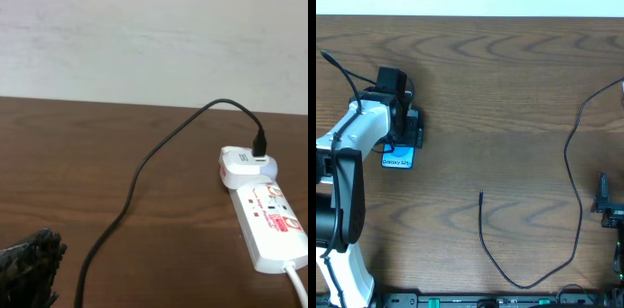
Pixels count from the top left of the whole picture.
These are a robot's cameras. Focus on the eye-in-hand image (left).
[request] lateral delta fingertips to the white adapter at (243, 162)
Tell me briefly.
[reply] Best guess: 6.4 cm right.
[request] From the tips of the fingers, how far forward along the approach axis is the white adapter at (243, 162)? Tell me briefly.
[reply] Roughly 23.7 cm ahead of the tips.
